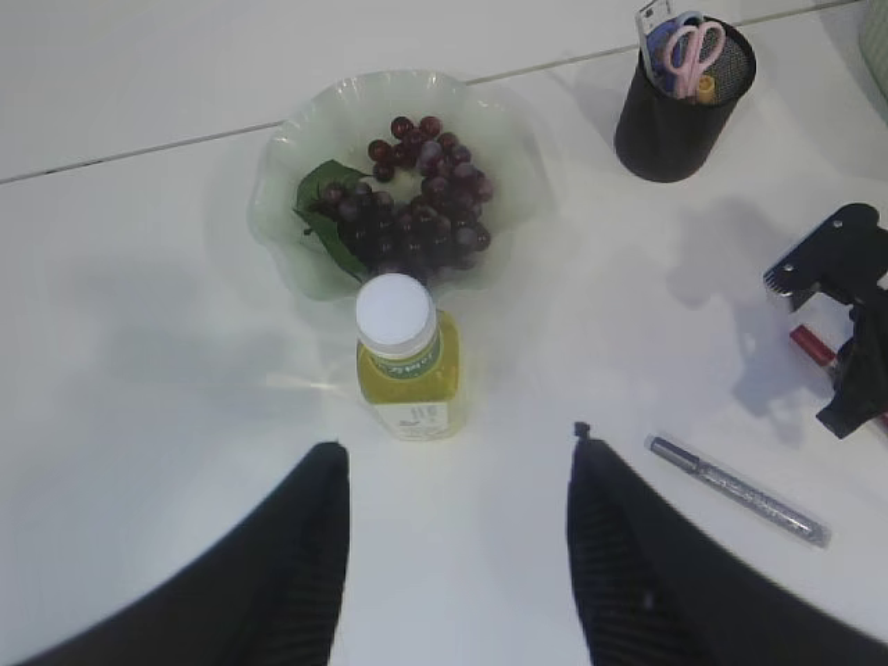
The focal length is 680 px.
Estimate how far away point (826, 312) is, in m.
0.53
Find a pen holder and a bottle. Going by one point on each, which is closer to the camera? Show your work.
Pen holder: at (663, 139), depth ~ 53.0 cm
Bottle: at (408, 340), depth ~ 32.9 cm
Comparison: 32.9 < 53.0
Closer to the camera: bottle
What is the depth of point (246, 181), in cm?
60.6
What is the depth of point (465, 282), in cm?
51.9
